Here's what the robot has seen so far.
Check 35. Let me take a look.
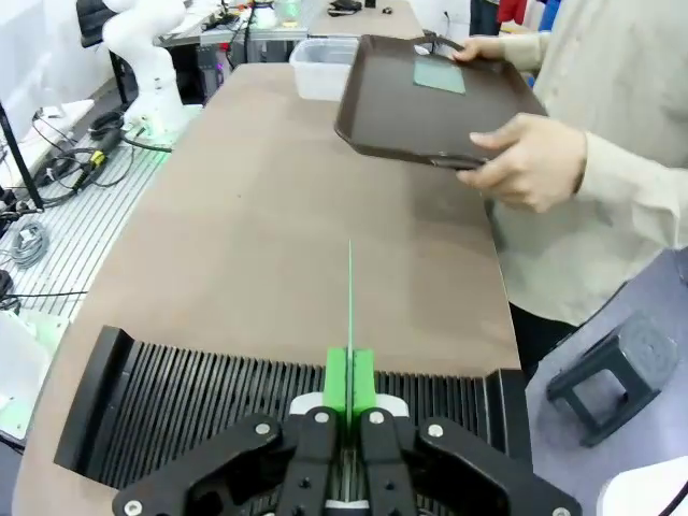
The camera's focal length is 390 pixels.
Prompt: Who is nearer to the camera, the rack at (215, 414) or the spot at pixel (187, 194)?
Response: The rack at (215, 414)

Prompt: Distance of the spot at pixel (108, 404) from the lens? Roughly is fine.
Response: Around 14 in

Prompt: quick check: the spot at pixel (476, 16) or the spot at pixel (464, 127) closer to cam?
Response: The spot at pixel (464, 127)

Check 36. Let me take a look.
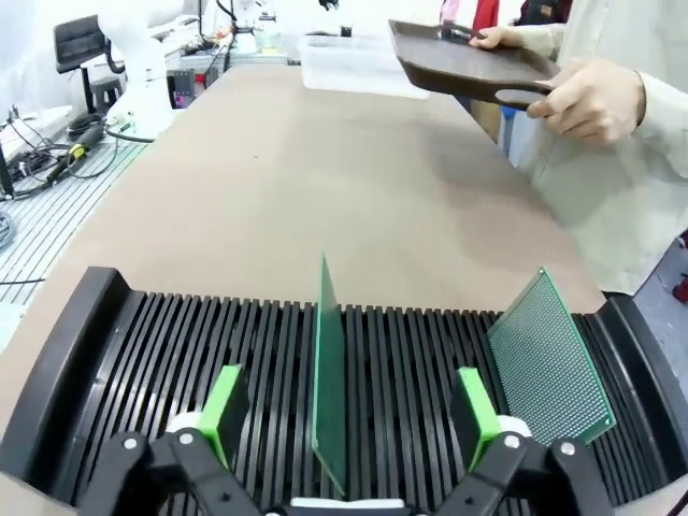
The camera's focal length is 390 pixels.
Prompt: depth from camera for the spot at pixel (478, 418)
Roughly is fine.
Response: Around 4 in

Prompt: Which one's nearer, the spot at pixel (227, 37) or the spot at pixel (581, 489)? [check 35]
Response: The spot at pixel (581, 489)

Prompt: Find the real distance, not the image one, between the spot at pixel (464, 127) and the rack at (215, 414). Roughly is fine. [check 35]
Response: Around 18 in

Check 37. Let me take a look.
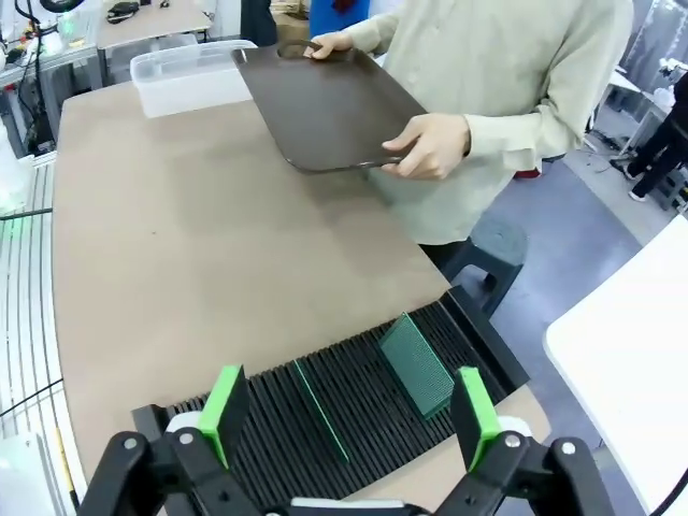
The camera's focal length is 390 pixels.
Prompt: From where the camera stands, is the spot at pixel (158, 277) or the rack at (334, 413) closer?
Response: The rack at (334, 413)

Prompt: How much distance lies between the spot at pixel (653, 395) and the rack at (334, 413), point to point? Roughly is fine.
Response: Around 25 in

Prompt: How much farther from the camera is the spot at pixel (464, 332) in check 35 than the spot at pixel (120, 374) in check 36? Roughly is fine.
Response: 9 in

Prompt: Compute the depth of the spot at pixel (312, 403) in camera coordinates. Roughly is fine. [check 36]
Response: Around 9 in

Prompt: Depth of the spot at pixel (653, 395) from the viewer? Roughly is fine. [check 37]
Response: Around 22 in

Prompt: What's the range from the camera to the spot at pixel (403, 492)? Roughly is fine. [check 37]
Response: Around 16 in

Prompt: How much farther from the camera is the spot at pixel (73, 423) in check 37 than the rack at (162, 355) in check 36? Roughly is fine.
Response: 5 in

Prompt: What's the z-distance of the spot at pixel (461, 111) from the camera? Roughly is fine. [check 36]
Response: Around 31 in

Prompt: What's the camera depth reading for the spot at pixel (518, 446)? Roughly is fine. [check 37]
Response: Around 4 in

